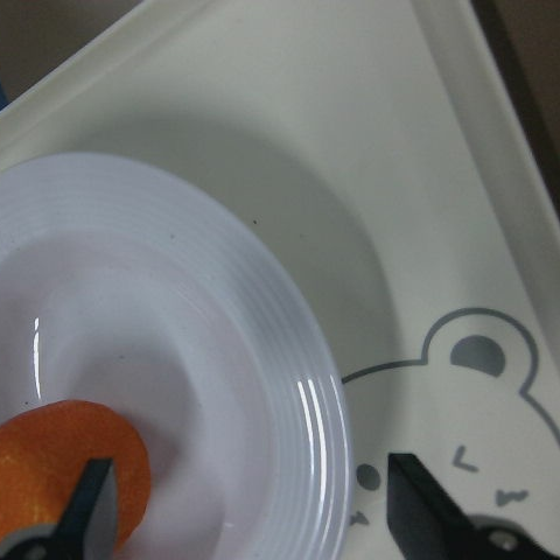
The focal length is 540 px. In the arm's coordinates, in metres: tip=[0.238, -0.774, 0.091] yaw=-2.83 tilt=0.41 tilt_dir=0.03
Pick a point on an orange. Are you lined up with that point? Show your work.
Orange: at (23, 471)
Where the gripper would land: (284, 437)
Offset right in the picture ≈ -0.097 m
Offset up in the picture ≈ -0.015 m
Picture right, in the arm's axes = (cos(yaw), sin(yaw)) = (cos(-2.83), sin(-2.83)) = (-0.952, -0.307)
Picture up, in the arm's axes = (-sin(yaw), cos(yaw)) = (0.307, -0.952)
Move = offset right × picture right + offset up × picture up = -0.097 × (-0.952, -0.307) + (-0.015) × (0.307, -0.952) = (0.088, 0.044) m
Target = tip + move = (0.238, -0.774) + (0.088, 0.044) = (0.326, -0.730) m
Length of the move = √(0.088² + 0.044²) = 0.098 m
Lined up (within 0.02 m)? 0.098 ≥ 0.02, so no
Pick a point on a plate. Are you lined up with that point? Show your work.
Plate: at (88, 277)
Where the gripper would land: (284, 437)
Offset right in the picture ≈ -0.093 m
Offset up in the picture ≈ 0.060 m
Picture right, in the arm's axes = (cos(yaw), sin(yaw)) = (cos(-2.83), sin(-2.83)) = (-0.952, -0.307)
Picture up, in the arm's axes = (-sin(yaw), cos(yaw)) = (0.307, -0.952)
Move = offset right × picture right + offset up × picture up = -0.093 × (-0.952, -0.307) + 0.060 × (0.307, -0.952) = (0.107, -0.029) m
Target = tip + move = (0.238, -0.774) + (0.107, -0.029) = (0.345, -0.803) m
Length of the move = √(0.107² + (-0.029)²) = 0.111 m
Lined up (within 0.02 m)? 0.111 ≥ 0.02, so no
